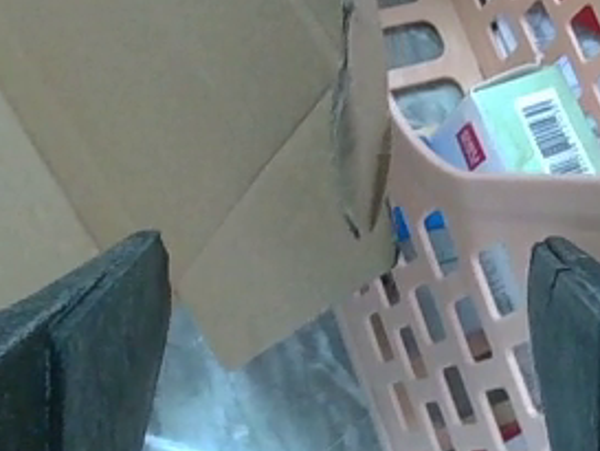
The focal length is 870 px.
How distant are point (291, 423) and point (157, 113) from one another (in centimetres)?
11.6

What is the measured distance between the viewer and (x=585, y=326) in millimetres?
101

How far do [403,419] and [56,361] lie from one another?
171 millimetres

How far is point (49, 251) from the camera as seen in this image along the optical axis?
0.266 metres

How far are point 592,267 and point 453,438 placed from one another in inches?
4.14

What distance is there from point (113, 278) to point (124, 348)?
13 mm

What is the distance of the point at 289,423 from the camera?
0.268 metres

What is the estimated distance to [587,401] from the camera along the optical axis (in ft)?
0.280

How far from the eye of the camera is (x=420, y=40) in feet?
1.021

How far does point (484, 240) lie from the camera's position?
175 millimetres

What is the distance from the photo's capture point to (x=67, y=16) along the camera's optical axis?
0.207 m

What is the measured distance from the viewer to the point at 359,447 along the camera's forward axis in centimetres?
27.0

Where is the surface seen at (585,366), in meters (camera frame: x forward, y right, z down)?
(0.087, 0.029, 0.014)

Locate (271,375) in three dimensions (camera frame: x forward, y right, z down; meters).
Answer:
(0.270, -0.008, 0.045)

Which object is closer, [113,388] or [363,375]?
[113,388]

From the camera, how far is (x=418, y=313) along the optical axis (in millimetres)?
219

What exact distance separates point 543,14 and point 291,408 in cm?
14.7

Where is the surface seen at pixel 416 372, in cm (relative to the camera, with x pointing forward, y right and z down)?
(23.7, 3.2, 4.0)

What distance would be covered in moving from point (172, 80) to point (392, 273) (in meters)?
0.081
